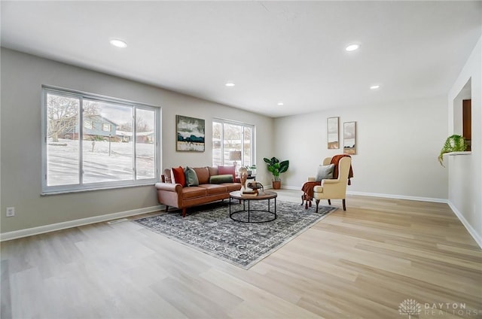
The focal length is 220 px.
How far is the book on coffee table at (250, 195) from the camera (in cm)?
369.5
